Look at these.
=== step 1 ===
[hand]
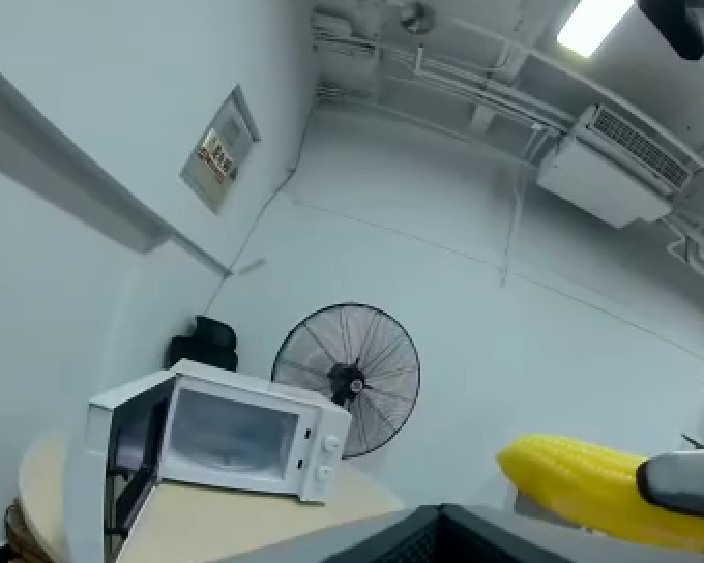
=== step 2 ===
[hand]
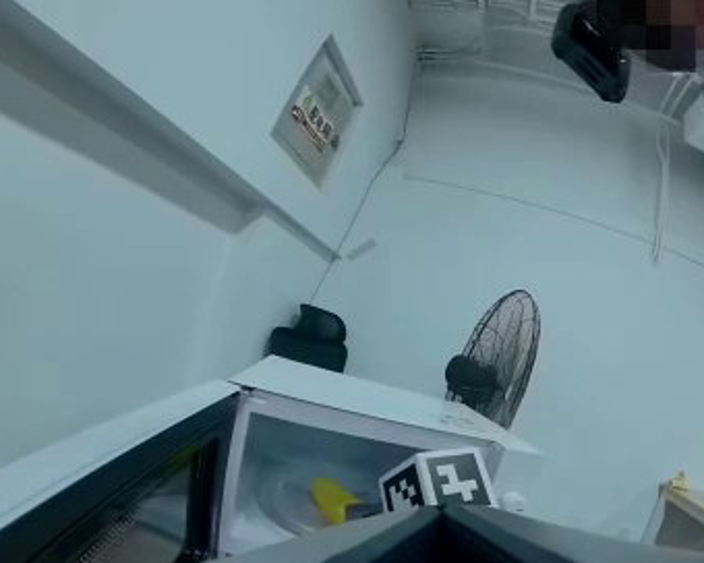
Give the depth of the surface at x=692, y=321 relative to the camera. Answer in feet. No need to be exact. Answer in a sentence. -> Looking through the camera, the surface at x=692, y=321 is about 4 feet away.
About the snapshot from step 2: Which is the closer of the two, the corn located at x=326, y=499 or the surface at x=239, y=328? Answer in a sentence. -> Of the corn located at x=326, y=499 and the surface at x=239, y=328, nearest the camera position is the corn located at x=326, y=499.
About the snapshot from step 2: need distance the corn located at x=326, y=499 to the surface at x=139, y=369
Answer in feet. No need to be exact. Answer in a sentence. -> The Euclidean distance from the corn located at x=326, y=499 to the surface at x=139, y=369 measures 3 feet.
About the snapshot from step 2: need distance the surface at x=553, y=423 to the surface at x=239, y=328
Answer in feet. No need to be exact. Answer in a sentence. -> The actual distance between the surface at x=553, y=423 and the surface at x=239, y=328 is close to 5 feet.
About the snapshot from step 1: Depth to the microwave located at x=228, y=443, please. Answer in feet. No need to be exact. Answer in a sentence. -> Seen from the camera, the microwave located at x=228, y=443 lies at a depth of 2 feet.
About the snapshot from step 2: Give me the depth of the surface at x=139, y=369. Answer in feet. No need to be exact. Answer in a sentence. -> In camera coordinates, the surface at x=139, y=369 has a depth of 3 feet.
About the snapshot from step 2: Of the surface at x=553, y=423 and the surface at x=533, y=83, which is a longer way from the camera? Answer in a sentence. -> In terms of distance to the camera, between the surface at x=553, y=423 and the surface at x=533, y=83 the larger belongs to the surface at x=533, y=83.
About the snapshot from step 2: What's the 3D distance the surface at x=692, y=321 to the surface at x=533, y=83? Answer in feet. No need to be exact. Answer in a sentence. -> Between the surface at x=692, y=321 and the surface at x=533, y=83, the distance is 6 feet.
